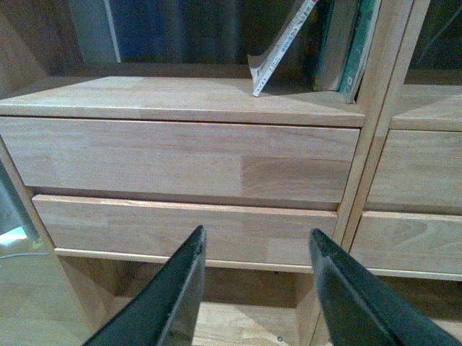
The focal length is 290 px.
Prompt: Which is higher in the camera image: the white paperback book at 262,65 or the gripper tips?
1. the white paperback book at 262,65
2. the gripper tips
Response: 1

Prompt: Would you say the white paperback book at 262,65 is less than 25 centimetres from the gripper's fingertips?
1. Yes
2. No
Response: 2

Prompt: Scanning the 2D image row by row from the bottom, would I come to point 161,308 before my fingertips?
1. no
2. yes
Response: 2

